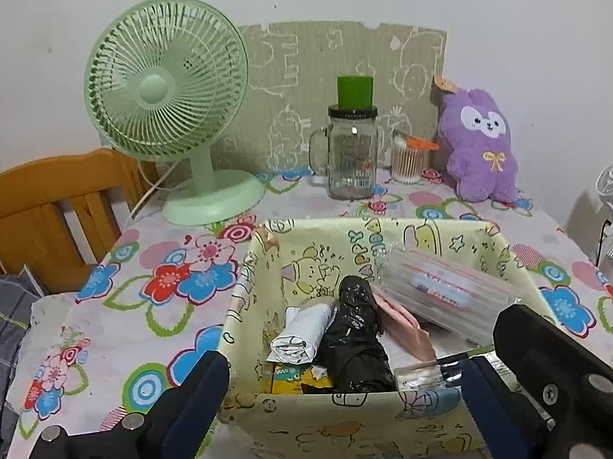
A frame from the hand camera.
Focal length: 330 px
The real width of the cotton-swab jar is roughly 6.6 centimeters.
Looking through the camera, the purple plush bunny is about 47.7 centimeters away.
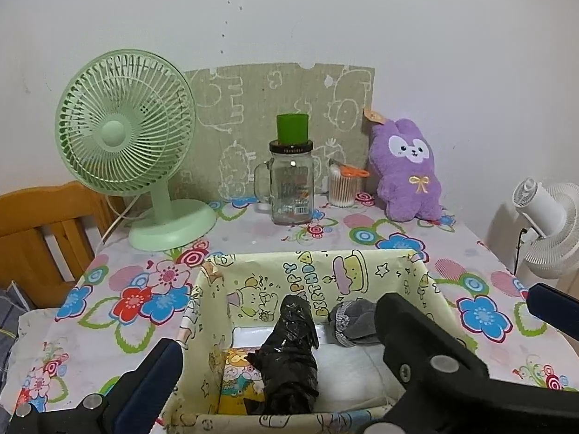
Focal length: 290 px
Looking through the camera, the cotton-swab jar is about 52.2 centimeters away.
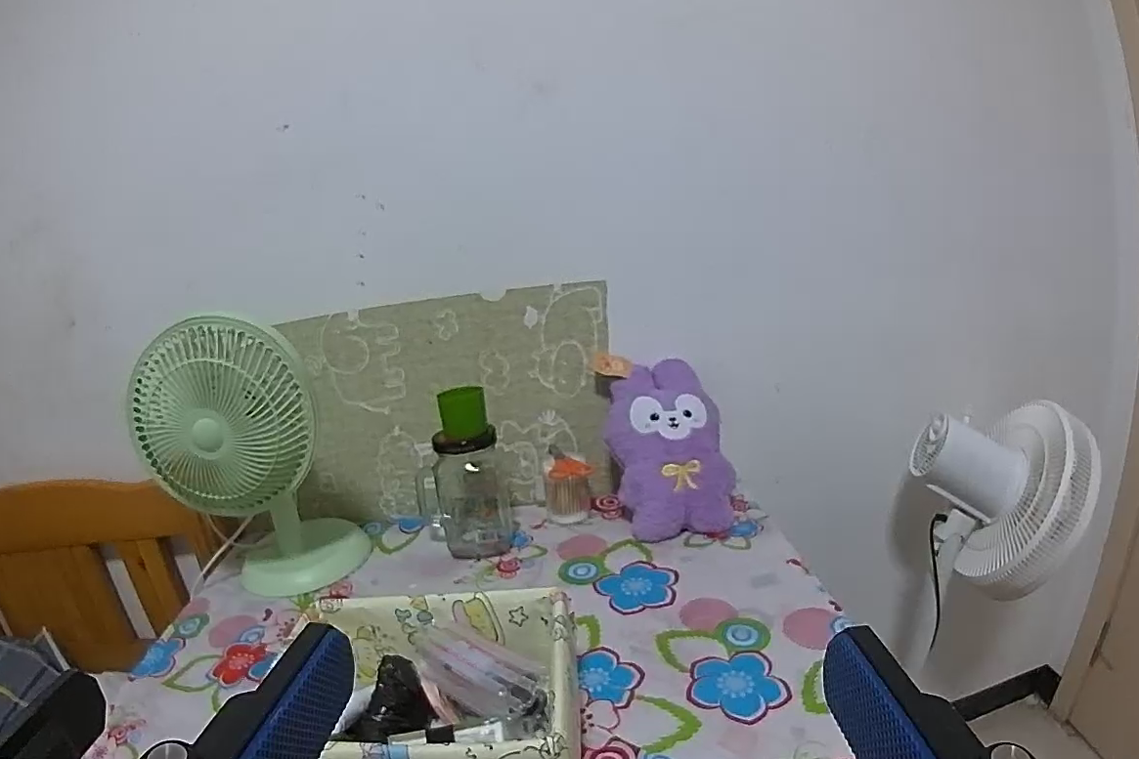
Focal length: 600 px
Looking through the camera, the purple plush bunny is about 68.5 centimeters away.
